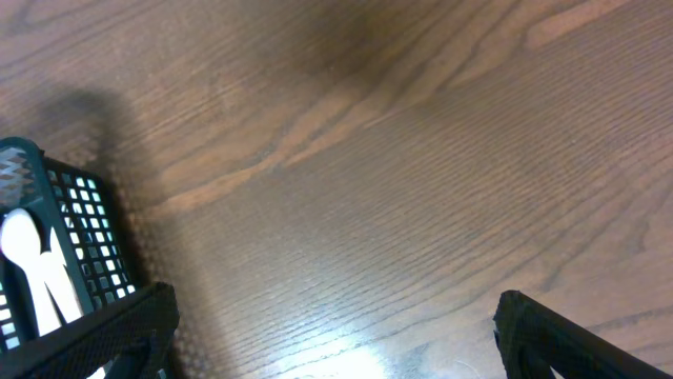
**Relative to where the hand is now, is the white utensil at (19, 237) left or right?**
left

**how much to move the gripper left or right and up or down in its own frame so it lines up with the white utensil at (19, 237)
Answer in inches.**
left: 11.1 in, then down: 3.7 in

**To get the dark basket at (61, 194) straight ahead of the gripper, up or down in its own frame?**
down

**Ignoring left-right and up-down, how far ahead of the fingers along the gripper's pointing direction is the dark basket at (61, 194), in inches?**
5.9 in

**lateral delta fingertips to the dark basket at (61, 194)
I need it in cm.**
left: 20.1 cm

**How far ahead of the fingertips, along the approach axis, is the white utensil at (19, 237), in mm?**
183 mm

